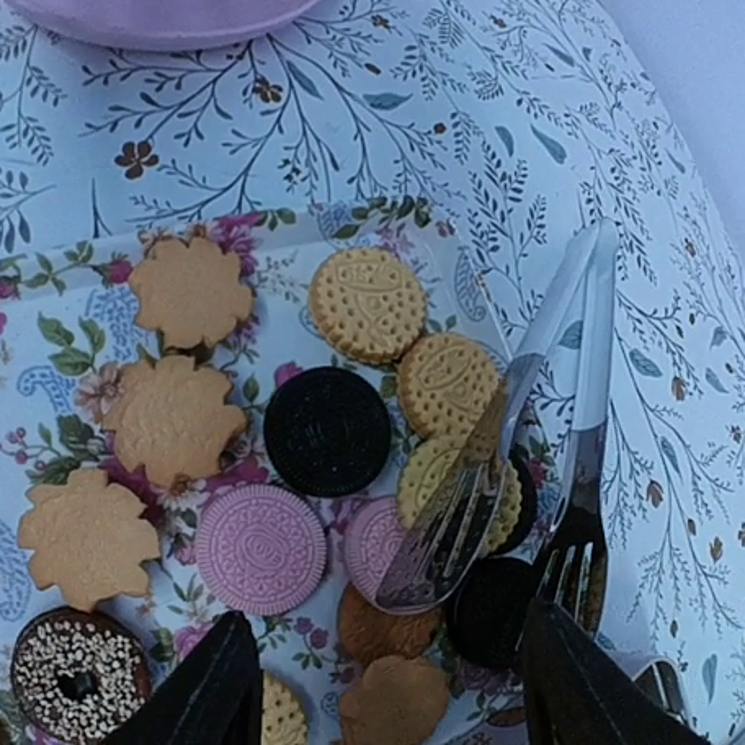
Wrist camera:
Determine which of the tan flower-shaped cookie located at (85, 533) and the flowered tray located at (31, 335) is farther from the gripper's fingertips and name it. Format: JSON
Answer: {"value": "flowered tray"}
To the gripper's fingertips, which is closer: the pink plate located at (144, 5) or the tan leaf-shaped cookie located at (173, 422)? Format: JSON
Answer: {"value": "tan leaf-shaped cookie"}
